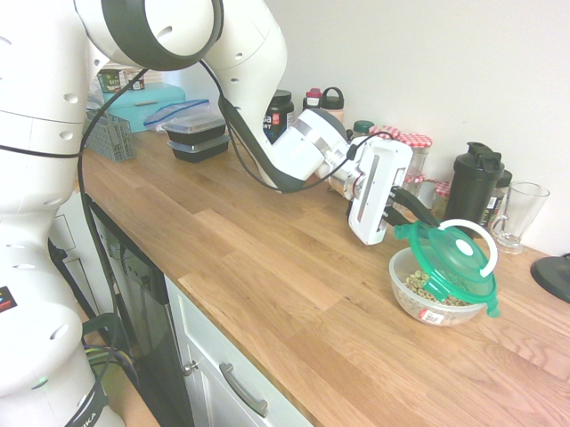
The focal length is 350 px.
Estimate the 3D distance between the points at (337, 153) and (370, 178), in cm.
8.9
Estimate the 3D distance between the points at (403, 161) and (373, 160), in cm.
5.6
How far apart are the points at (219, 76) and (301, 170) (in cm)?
23.0
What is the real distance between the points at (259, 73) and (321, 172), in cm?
28.6
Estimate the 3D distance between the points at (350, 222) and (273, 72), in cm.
33.6
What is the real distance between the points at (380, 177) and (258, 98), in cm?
25.3
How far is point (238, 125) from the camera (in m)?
0.53
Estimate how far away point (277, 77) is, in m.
0.50
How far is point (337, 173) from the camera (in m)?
0.67
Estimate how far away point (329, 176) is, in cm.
69.2
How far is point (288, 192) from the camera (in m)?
0.67
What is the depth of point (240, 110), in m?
0.52
